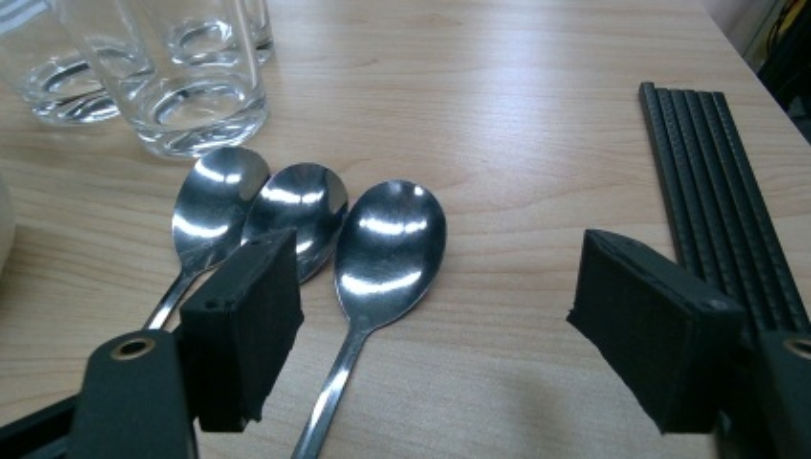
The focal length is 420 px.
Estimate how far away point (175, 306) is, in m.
0.138
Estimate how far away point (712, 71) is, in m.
0.234
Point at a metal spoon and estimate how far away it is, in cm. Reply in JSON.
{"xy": [303, 199], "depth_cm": 14.2}
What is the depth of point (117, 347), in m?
0.060
